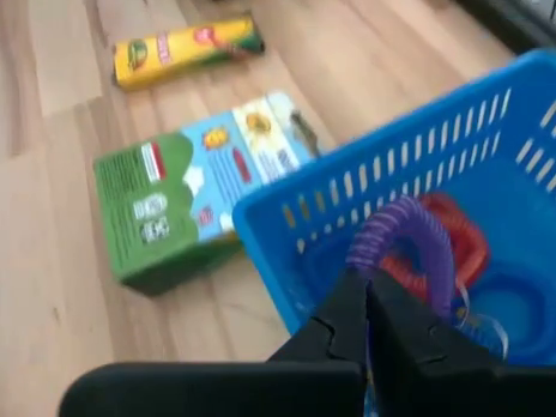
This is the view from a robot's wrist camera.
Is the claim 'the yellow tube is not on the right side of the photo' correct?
yes

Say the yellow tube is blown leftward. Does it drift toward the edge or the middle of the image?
the edge

